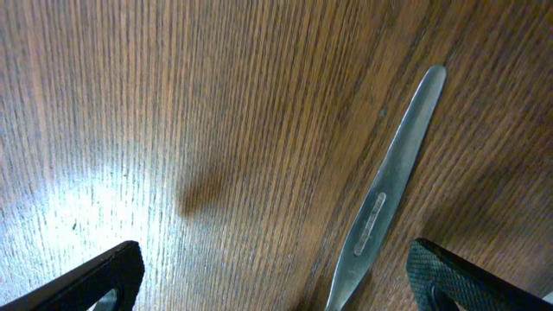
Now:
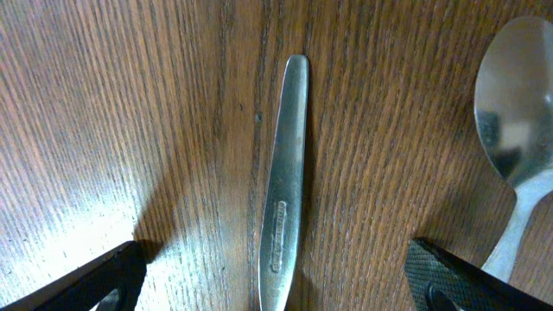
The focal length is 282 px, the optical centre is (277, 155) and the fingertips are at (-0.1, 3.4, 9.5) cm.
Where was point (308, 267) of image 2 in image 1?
[377, 260]
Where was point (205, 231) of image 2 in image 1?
[293, 205]
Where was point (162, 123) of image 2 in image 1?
[295, 97]
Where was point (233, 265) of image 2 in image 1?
[307, 243]
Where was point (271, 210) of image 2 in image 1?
[372, 198]
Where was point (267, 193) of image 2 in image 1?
[373, 182]
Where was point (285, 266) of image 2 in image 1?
[366, 253]
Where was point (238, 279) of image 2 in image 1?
[305, 257]
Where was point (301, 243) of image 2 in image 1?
[386, 234]
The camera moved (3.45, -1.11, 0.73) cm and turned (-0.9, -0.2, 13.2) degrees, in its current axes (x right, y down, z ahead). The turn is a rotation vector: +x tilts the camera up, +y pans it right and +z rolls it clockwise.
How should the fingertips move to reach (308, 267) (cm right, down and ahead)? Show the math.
In image 1: (377, 260)
Lens distortion: small
With the camera's turn undone = (377, 260) rotated by (0.9, 0.2, -13.2) degrees = (398, 230)
Disparity in x = 398 - 308 = 90 px
Pixels from centre = 398 - 277 = 121 px
Depth = (focal length × move right - pixels from centre × move ahead) / disparity = (282 × 3.45 - 121 × 0.73) / 90 = (972.9 - 88.33) / 90 = 884.57 / 90 = 9.8 cm
Right of the camera = (x - centre x) × depth / focal length = (308 - 277) × 9.8 / 282 = 1.1 cm
Down from the camera = (y - centre y) × depth / focal length = (267 - 155) × 9.8 / 282 = 3.9 cm
Offset = (right, down, depth) - fingertips = (1.1, 3.9, 9.8) - (-0.1, 3.4, 9.5) = (1.2, 0.5, 0.3) cm
Would the fingertips close on that exact spot? yes
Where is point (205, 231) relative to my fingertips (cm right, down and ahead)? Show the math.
In image 1: (293, 205)
Lens distortion: small
With the camera's turn undone = (293, 205) rotated by (0.9, 0.2, -13.2) degrees = (304, 195)
Disparity in x = 304 - 205 = 99 px
Pixels from centre = 304 - 277 = 27 px
Depth = (focal length × move right - pixels from centre × move ahead) / disparity = (282 × 3.45 - 27 × 0.73) / 99 = (972.9 - 19.71) / 99 = 953.19 / 99 = 9.6 cm
Right of the camera = (x - centre x) × depth / focal length = (205 - 277) × 9.6 / 282 = -2.5 cm
Down from the camera = (y - centre y) × depth / focal length = (231 - 155) × 9.6 / 282 = 2.6 cm
Offset = (right, down, depth) - fingertips = (-2.5, 2.6, 9.6) - (-0.1, 3.4, 9.5) = (-2.4, -0.8, 0.1) cm
Would the fingertips close on that exact spot? maybe
